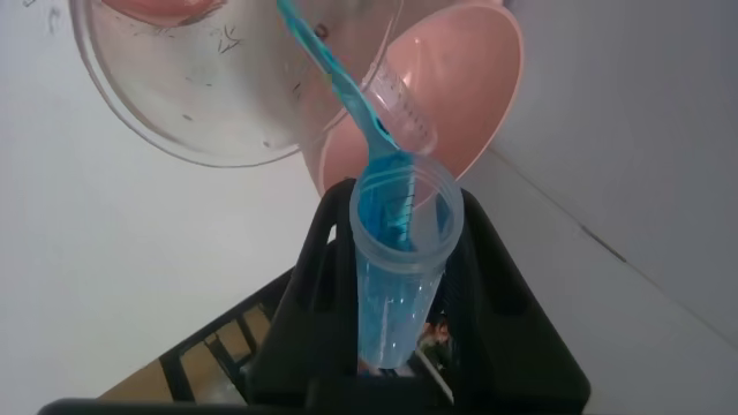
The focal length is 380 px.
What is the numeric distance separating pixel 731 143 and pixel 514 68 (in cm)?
13.1

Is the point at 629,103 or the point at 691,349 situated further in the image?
the point at 691,349

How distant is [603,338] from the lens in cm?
40.2

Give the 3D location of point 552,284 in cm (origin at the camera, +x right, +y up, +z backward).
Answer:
(21.5, -8.4, -43.0)

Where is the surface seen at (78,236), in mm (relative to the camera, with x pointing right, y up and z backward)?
(-169, -15, -218)

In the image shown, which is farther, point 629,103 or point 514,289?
point 629,103

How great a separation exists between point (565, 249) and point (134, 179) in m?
0.398

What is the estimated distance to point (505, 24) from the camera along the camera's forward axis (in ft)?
0.654

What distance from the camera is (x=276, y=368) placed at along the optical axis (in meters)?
0.069

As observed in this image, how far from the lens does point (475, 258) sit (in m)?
0.093

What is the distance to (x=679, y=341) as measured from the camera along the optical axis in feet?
1.109

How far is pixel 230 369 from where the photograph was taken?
89.7 cm

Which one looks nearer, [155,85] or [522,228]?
[155,85]

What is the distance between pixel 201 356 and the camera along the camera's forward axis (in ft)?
2.907

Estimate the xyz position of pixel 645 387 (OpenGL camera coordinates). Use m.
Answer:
(0.289, -0.183, -0.384)

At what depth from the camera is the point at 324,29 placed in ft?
0.709

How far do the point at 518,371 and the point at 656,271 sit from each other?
340 mm

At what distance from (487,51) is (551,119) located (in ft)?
0.423

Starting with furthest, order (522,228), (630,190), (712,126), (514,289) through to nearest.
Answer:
1. (522,228)
2. (630,190)
3. (712,126)
4. (514,289)

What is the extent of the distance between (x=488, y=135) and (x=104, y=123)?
0.236 meters

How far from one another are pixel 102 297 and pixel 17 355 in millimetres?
64

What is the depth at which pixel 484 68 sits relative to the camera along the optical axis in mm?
243

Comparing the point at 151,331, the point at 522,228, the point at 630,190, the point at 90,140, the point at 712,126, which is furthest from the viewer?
the point at 522,228
